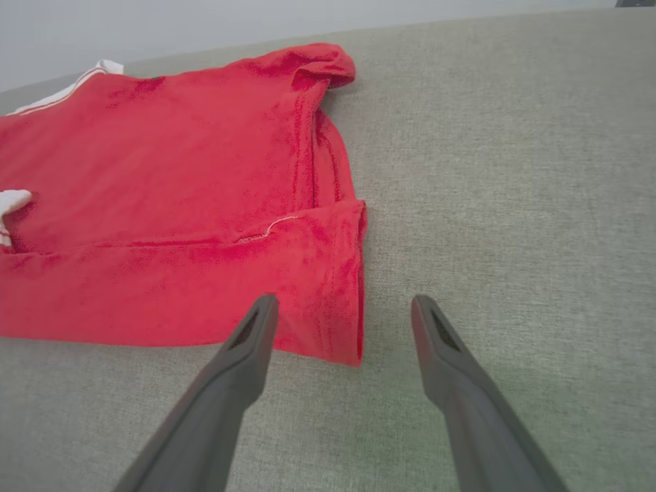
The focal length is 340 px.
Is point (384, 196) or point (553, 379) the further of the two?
point (384, 196)

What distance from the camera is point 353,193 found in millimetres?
211

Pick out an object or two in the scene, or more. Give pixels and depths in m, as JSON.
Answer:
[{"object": "garment", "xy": [163, 192], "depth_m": 0.251}]

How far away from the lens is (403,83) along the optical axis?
250 mm

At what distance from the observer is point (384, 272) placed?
0.187 meters

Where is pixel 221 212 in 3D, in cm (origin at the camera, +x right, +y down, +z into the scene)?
(-7.1, -2.2, 23.0)

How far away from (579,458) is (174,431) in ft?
0.539

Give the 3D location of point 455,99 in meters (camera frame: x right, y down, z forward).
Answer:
(0.089, -0.102, 0.231)

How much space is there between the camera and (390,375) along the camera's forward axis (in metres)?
0.166

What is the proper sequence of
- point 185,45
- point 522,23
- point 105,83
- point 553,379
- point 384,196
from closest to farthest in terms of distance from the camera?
1. point 553,379
2. point 384,196
3. point 522,23
4. point 105,83
5. point 185,45

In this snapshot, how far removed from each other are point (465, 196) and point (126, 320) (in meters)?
0.218

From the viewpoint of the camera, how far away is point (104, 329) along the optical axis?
21.4cm

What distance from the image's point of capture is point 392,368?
0.167 metres

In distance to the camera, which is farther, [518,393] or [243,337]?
[518,393]

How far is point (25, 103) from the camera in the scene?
1.392 ft

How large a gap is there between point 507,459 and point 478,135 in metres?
0.199

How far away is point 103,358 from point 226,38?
505 millimetres

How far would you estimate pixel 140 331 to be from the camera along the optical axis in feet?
0.678
